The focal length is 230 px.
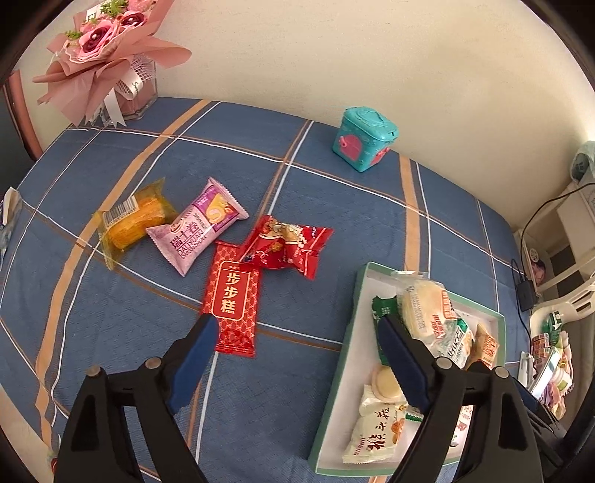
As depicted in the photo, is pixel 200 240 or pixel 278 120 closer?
pixel 200 240

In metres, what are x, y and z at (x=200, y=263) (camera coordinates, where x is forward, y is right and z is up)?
(0.236, -0.105, -0.010)

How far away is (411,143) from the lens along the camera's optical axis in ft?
1.357

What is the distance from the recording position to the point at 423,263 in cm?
29.6

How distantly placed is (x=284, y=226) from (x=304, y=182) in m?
0.122

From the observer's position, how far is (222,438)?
0.524ft

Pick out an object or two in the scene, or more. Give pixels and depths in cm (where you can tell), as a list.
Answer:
- long red packet (232,297): 21.9 cm
- pink Swiss roll packet (199,227): 22.0 cm
- pink flower bouquet (104,48)
- yellow cake packet (134,221): 19.9 cm
- teal toy box (366,139): 30.0 cm
- crumpled red packet (286,245): 21.8 cm

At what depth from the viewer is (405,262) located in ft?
0.953

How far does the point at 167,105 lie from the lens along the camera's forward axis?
1.193 feet

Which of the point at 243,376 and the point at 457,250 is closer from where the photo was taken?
the point at 243,376

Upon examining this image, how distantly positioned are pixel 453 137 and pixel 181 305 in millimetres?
579

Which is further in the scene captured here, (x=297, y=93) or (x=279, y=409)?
(x=297, y=93)

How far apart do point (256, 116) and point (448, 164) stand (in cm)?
43.9

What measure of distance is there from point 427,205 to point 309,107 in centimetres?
31.0

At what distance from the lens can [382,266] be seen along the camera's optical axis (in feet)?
0.803

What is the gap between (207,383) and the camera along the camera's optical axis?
18.4cm

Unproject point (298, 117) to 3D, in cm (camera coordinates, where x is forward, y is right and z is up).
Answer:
(40.0, 0.4, 27.6)

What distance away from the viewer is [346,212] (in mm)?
304
